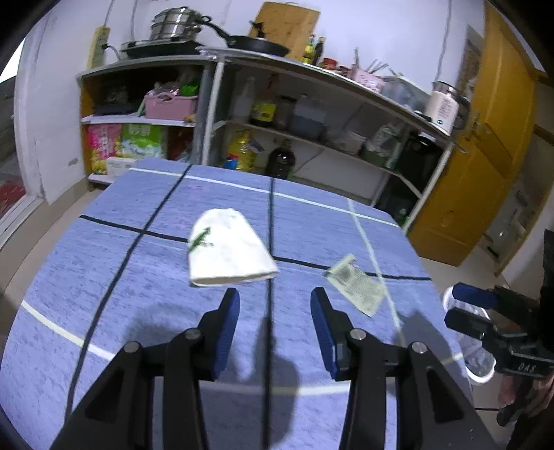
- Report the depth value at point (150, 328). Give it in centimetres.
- 15.1 centimetres, roughly.
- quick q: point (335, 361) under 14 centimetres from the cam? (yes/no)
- yes
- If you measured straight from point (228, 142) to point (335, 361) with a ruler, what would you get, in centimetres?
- I get 121.0 centimetres.
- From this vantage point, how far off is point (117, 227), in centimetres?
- That's 22.0 centimetres.
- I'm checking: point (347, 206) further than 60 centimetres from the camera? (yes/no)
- no
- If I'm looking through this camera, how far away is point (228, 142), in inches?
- It's roughly 42.9 inches from the lens.
